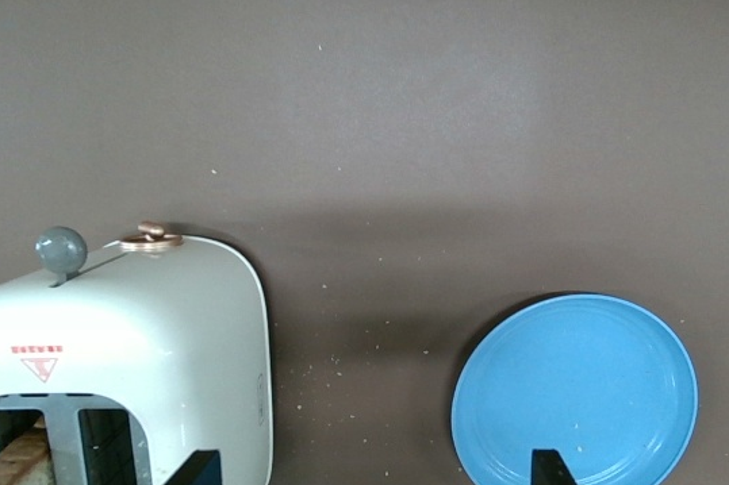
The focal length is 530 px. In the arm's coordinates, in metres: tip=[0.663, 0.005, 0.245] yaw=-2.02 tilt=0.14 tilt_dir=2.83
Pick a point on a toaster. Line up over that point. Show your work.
Toaster: at (129, 345)
Spot straight below the gripper: (391, 267)
Gap right in the image ≈ -0.124 m
Gap up in the image ≈ 0.004 m
Image right, in the arm's axes = (cos(yaw), sin(yaw)) = (cos(-2.02), sin(-2.02)) = (-0.434, -0.901)
Image up, in the arm's axes = (-sin(yaw), cos(yaw)) = (0.901, -0.434)
Move = gap right × image right + gap up × image up = -0.124 × (-0.434, -0.901) + 0.004 × (0.901, -0.434) = (0.057, 0.110) m
New position = tip + move = (0.663, 0.005) + (0.057, 0.110) = (0.720, 0.115) m
Length of the move = √(0.057² + 0.110²) = 0.124 m
Lined up to begin with (within 0.02 m)? 0.124 ≥ 0.02, so no
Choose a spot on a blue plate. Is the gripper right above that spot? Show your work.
Blue plate: at (586, 377)
Spot straight below the gripper: (391, 267)
Gap right in the image ≈ 0.157 m
Gap up in the image ≈ -0.095 m
Image right, in the arm's axes = (cos(yaw), sin(yaw)) = (cos(-2.02), sin(-2.02)) = (-0.434, -0.901)
Image up, in the arm's axes = (-sin(yaw), cos(yaw)) = (0.901, -0.434)
Move = gap right × image right + gap up × image up = 0.157 × (-0.434, -0.901) + (-0.095) × (0.901, -0.434) = (-0.154, -0.100) m
New position = tip + move = (0.663, 0.005) + (-0.154, -0.100) = (0.509, -0.095) m
Length of the move = √((-0.154)² + (-0.100)²) = 0.184 m
Lined up (within 0.02 m)? 0.184 ≥ 0.02, so no
